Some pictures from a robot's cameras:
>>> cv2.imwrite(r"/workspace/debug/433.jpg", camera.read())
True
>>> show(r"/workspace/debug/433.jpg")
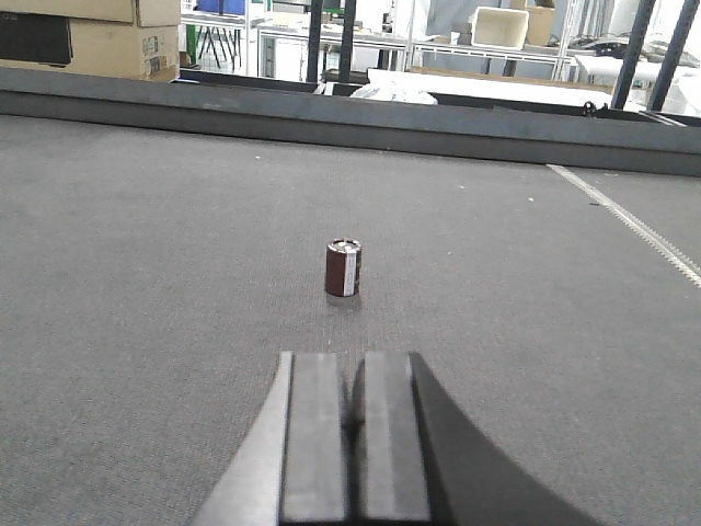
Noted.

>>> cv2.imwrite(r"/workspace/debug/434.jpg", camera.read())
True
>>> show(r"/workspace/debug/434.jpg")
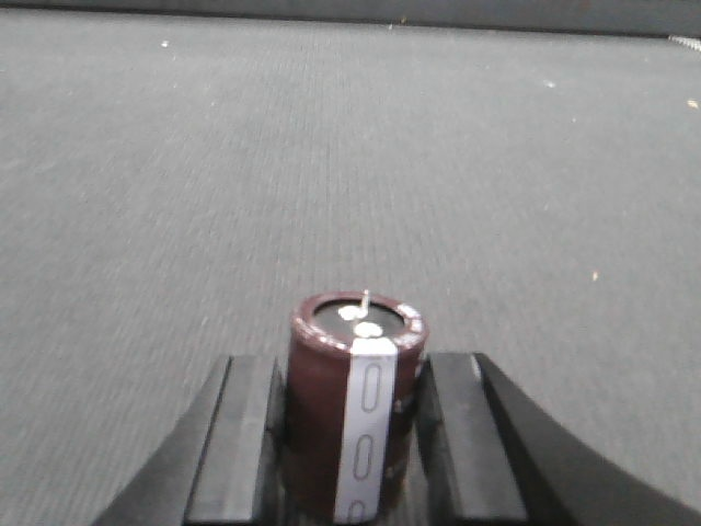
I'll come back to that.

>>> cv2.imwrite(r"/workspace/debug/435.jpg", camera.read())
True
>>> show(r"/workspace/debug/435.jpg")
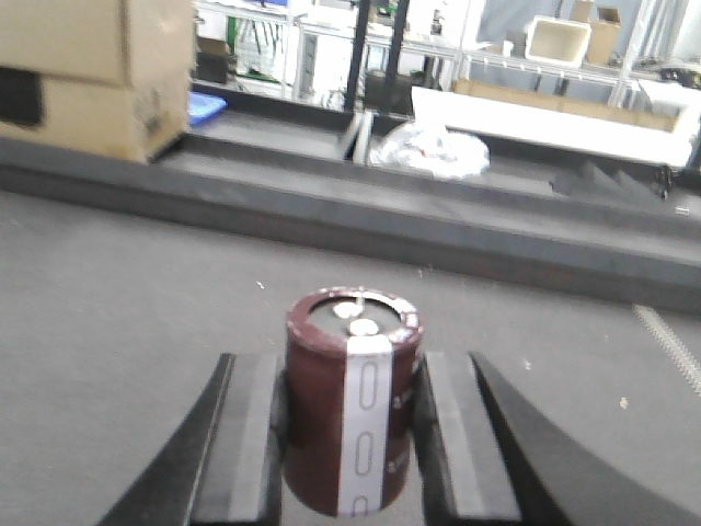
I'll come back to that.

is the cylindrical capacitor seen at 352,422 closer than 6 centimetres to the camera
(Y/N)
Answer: N
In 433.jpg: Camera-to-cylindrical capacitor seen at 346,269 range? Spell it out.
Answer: forty-five centimetres
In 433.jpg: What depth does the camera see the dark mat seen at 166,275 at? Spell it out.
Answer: forty-seven centimetres
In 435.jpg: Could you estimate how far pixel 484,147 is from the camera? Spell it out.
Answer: one hundred forty-five centimetres
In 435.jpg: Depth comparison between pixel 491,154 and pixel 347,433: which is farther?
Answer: pixel 491,154
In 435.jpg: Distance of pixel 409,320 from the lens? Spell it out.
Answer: fourteen centimetres
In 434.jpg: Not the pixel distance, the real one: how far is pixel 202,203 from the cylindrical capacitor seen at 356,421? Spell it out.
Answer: fourteen centimetres
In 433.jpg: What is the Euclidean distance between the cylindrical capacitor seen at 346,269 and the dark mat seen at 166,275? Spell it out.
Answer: sixteen centimetres
